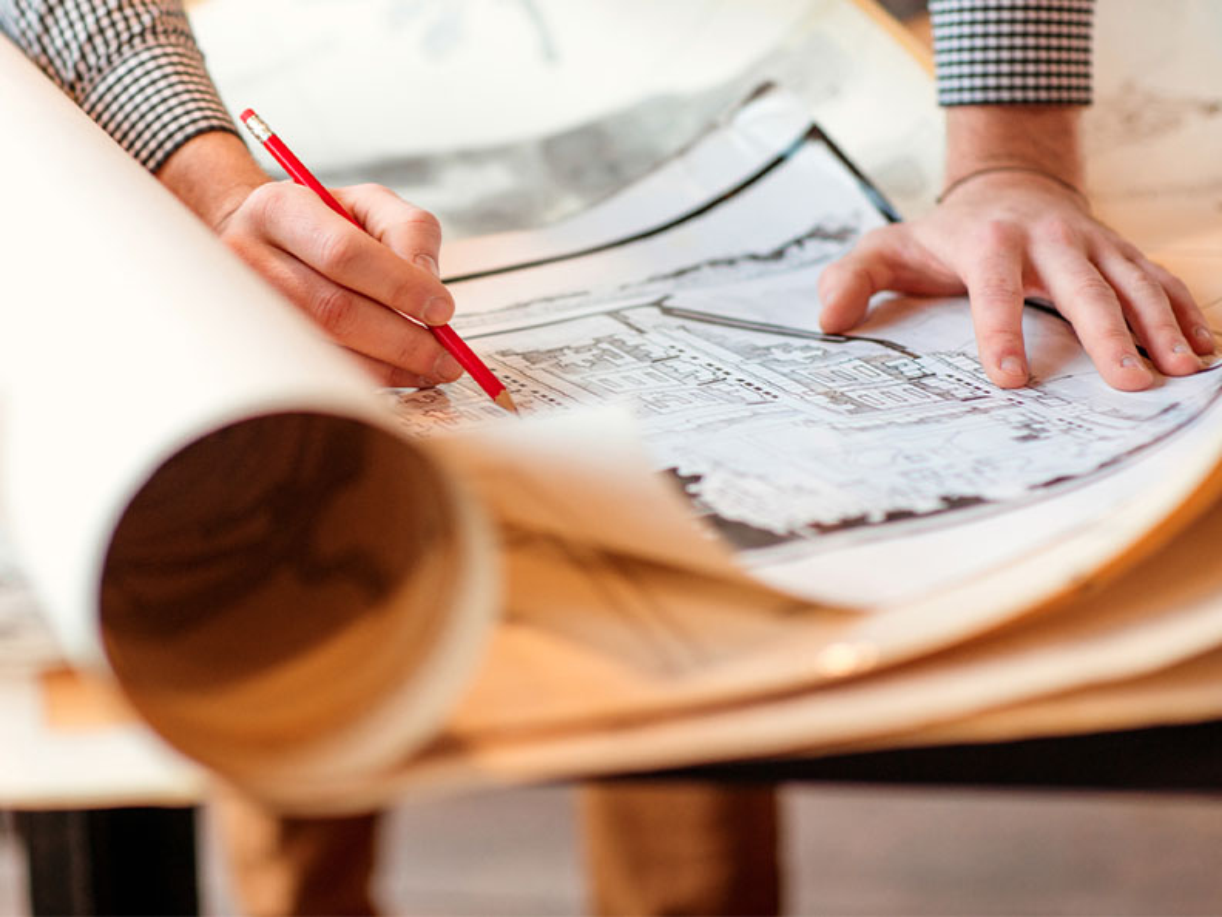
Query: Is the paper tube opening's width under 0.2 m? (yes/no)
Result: Yes.
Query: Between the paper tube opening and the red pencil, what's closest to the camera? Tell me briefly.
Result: Should be the paper tube opening.
